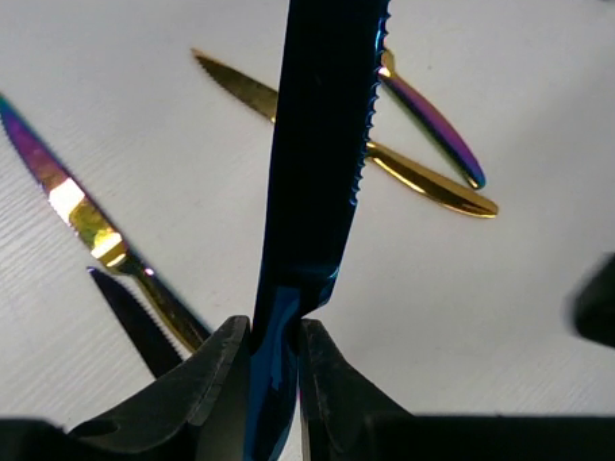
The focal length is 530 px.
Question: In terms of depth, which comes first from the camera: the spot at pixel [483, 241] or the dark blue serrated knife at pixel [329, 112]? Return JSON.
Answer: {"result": "dark blue serrated knife at pixel [329, 112]"}

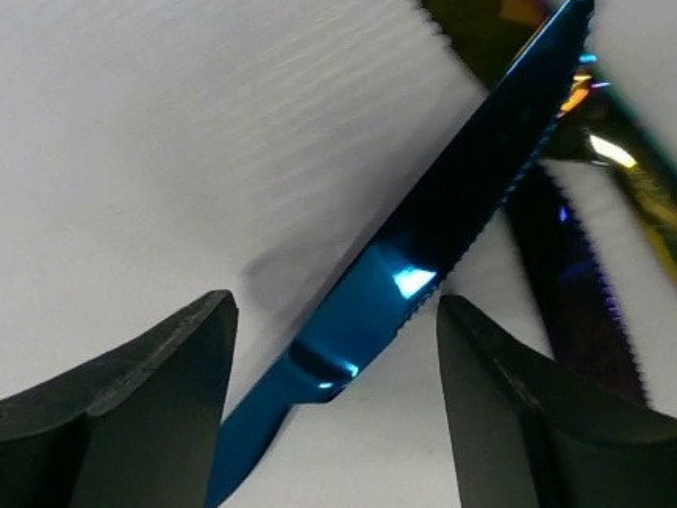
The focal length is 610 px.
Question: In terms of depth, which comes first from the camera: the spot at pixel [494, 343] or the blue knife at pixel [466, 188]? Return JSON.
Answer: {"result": "spot at pixel [494, 343]"}

